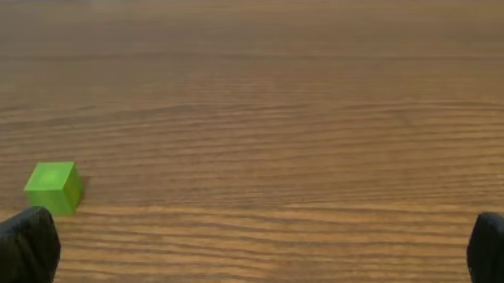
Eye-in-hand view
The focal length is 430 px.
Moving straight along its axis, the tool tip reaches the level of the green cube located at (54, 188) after 150 millimetres.
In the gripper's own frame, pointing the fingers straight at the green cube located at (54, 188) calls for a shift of 142 millimetres left and 113 millimetres down.
